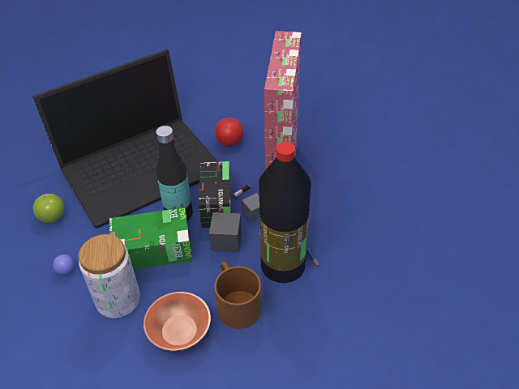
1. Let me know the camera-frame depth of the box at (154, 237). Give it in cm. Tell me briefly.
It's 111.6 cm away.
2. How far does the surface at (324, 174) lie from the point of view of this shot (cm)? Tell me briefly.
Close to 131.9 cm.
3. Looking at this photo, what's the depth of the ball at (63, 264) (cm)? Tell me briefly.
The ball at (63, 264) sits about 111.5 cm away.
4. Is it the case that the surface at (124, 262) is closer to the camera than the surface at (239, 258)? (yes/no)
yes
